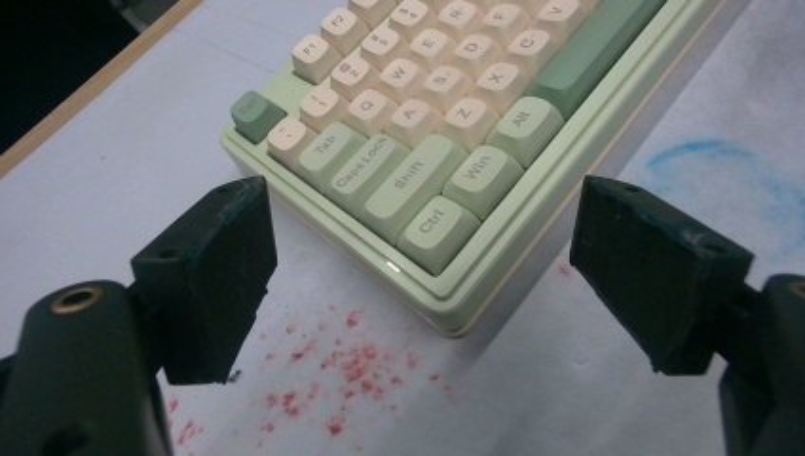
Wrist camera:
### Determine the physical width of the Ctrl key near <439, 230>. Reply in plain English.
About 2.2 centimetres across.

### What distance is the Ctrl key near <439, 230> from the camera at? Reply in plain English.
The camera is 12.6 centimetres from the Ctrl key near <439, 230>.

